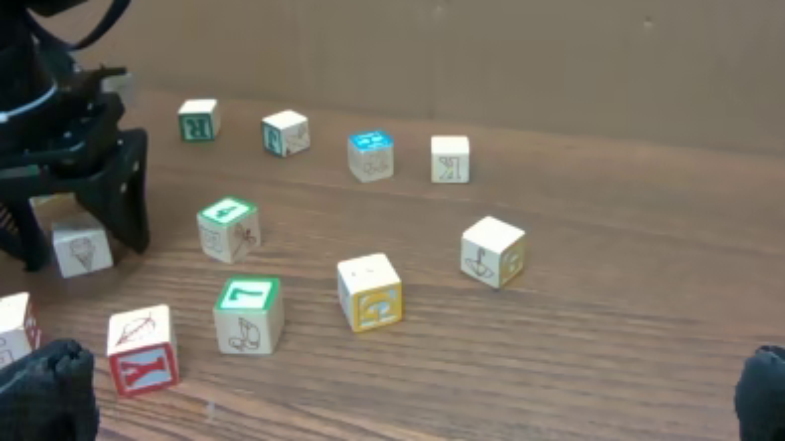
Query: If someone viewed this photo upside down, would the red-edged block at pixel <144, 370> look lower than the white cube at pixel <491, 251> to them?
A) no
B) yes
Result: A) no
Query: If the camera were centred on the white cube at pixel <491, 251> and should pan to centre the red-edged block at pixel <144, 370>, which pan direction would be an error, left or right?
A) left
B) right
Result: B) right
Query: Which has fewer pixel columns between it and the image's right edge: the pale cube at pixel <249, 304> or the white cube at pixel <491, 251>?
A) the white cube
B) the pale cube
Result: A) the white cube
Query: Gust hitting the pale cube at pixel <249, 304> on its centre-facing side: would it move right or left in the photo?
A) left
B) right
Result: A) left
